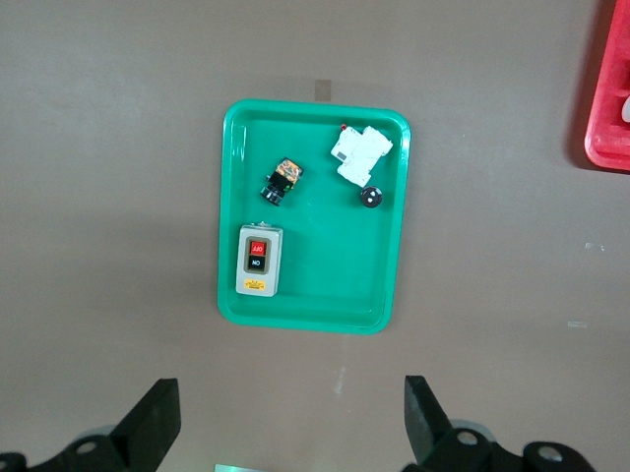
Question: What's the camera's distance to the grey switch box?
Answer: 53.8 cm

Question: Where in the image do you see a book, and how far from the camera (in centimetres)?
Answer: No book in view, so I can't say.

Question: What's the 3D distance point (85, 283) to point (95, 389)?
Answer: 18.7 cm

